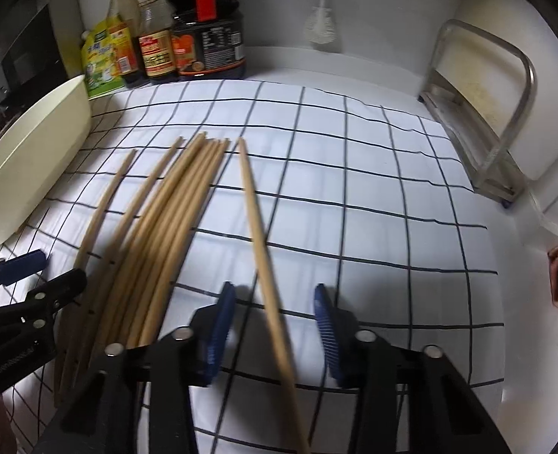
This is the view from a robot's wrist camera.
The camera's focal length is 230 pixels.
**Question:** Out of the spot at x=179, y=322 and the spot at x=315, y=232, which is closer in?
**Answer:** The spot at x=179, y=322

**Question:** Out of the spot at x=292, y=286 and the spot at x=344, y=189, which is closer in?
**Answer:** The spot at x=292, y=286

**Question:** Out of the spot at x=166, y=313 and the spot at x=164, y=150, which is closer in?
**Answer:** The spot at x=166, y=313

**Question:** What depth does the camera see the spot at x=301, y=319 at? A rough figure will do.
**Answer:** 117 millimetres

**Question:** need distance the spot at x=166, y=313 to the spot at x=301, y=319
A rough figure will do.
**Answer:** 77 millimetres

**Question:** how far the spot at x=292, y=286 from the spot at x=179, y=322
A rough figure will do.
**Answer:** 68 millimetres

